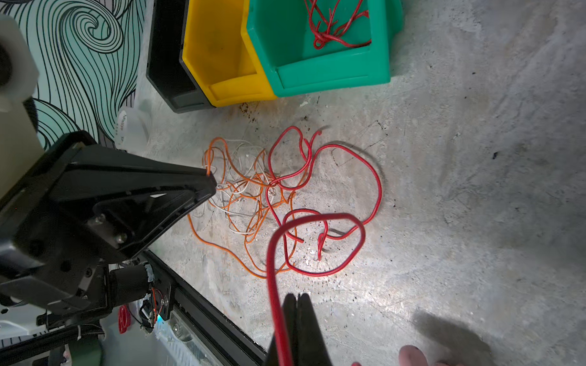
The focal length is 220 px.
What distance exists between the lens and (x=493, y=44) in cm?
15.6

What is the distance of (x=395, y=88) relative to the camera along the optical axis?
0.638 ft

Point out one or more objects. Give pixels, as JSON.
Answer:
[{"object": "red cable", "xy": [272, 257]}]

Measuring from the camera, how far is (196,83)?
0.295 m

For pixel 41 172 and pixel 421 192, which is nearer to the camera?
pixel 41 172

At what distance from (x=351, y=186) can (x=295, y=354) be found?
0.538 feet

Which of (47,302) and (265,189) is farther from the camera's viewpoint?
(265,189)

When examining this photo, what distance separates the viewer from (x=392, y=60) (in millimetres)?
197

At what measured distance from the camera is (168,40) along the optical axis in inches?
14.21

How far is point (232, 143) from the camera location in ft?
1.089

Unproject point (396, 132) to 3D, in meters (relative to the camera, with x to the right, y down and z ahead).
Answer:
(0.092, -0.042, 0.193)

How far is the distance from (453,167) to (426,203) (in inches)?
1.26

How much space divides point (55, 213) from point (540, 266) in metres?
0.286

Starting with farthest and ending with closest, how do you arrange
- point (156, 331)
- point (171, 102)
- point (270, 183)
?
point (156, 331) → point (171, 102) → point (270, 183)

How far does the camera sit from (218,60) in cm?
30.2

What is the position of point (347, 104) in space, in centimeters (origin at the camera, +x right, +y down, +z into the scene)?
(5.6, -7.5, 22.2)

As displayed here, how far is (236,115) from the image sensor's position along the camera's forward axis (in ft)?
1.084

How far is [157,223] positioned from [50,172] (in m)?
0.061
